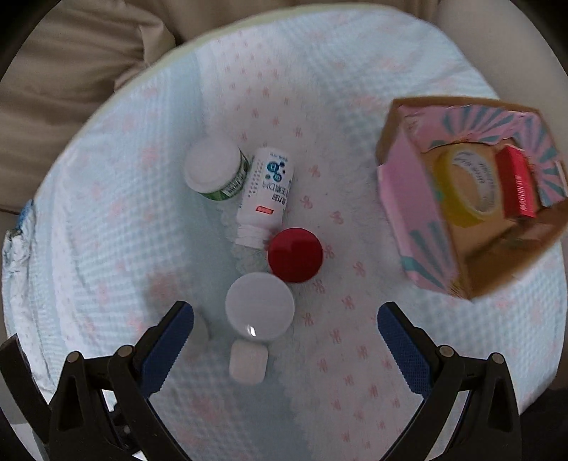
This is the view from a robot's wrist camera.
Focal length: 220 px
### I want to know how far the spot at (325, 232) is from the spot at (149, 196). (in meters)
0.238

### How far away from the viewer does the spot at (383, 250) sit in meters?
0.206

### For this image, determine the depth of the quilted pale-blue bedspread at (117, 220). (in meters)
0.266

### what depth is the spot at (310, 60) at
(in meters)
0.251

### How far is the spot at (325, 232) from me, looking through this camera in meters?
0.217

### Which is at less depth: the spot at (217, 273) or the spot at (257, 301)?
spot at (257, 301)

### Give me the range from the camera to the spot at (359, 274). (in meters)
0.206

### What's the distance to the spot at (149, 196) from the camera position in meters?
0.260

